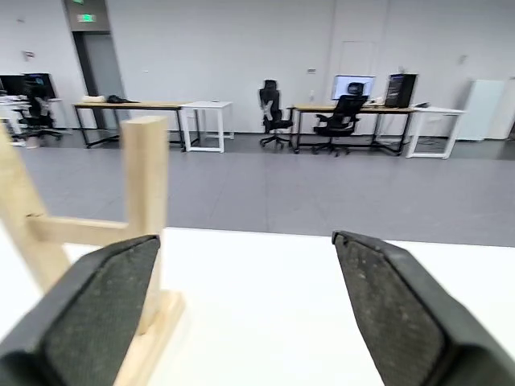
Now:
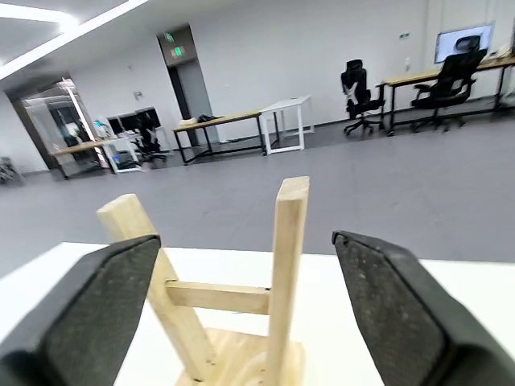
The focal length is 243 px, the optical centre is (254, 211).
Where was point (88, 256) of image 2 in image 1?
on the gripper
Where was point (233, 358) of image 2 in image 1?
hidden
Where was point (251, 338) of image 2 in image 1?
hidden
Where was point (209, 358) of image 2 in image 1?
hidden
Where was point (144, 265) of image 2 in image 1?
on the gripper
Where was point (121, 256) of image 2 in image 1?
on the gripper
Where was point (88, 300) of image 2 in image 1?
on the gripper
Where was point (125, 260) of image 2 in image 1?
on the gripper
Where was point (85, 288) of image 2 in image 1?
on the gripper
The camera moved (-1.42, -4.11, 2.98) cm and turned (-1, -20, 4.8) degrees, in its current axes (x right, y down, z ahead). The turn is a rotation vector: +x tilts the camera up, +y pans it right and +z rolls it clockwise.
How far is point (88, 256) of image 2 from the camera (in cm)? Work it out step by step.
Match in image 1: it moves with the camera, so can't triangulate
Depth by eye ≈ 7.1 cm
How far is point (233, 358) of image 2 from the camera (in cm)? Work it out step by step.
Match in image 1: hidden, so can't triangulate
Depth by eye ≈ 27.0 cm
